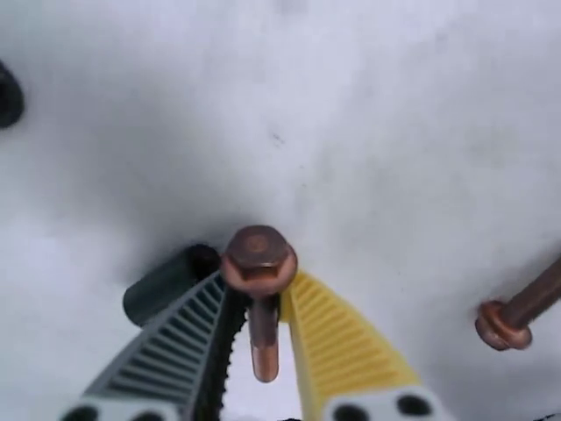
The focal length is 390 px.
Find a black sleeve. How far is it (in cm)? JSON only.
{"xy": [164, 282], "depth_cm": 13.0}
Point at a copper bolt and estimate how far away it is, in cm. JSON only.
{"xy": [259, 263], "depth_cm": 10.9}
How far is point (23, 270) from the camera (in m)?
0.152
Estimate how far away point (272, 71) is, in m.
0.094
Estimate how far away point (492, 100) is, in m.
0.098
